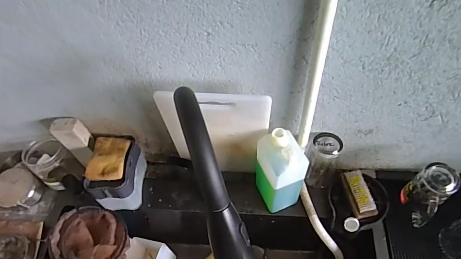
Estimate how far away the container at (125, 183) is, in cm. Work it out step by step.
Edge pixels: (114, 135), (114, 211)
Actual span ≈ 16.6 cm
Apparent span = 211 − 135 = 76 px
Focal length ≈ 320 px
Distance from the camera = focal length × actual span ÷ apparent span = 320 × 16.6 ÷ 76 = 69.9 cm
